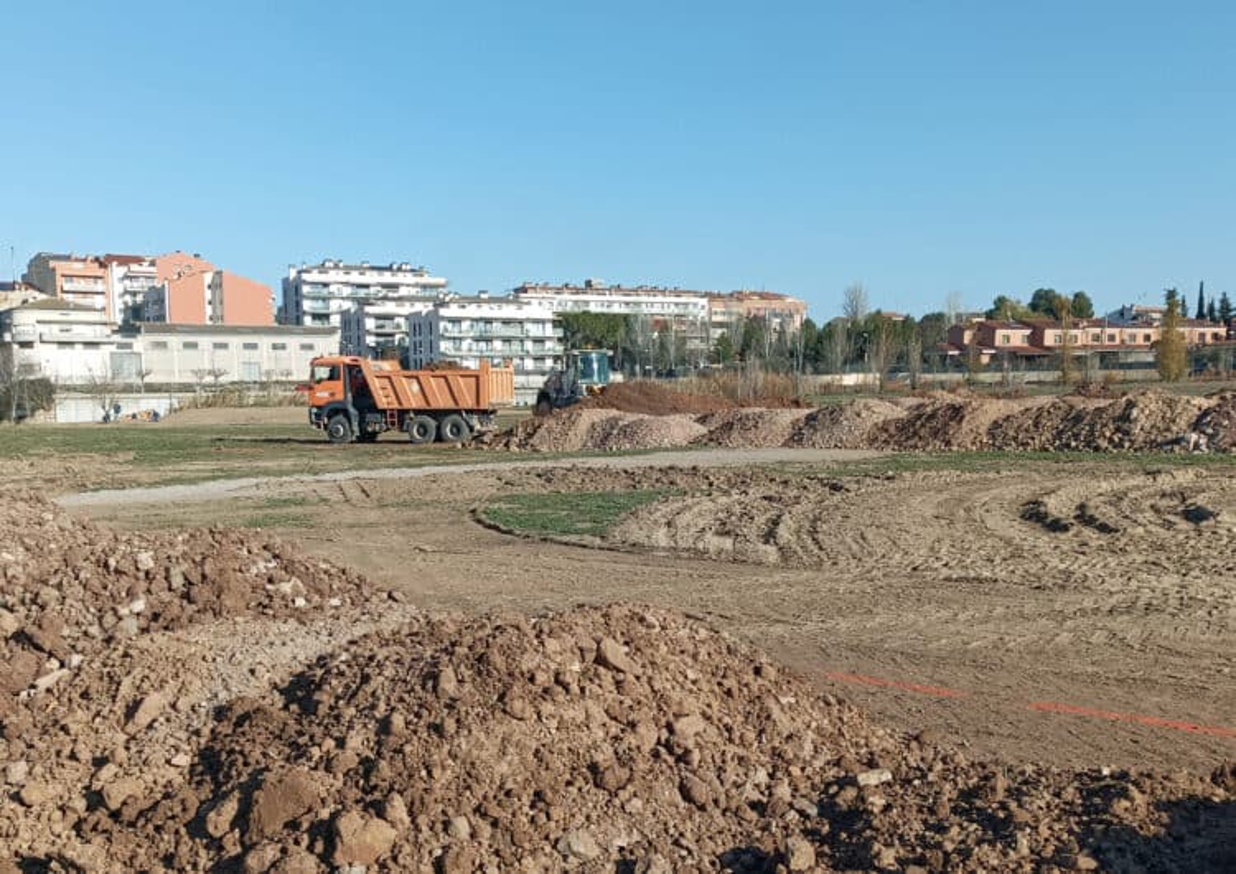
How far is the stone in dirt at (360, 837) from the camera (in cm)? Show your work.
Edges: (333, 837), (396, 837)
True size ~ 29.7 cm
Size in pixels = 396 - 333 = 63 px
Focal length ~ 1160 px
Depth = focal length * true size / size in pixels = 1160 * 29.7 / 63 = 546.9 cm
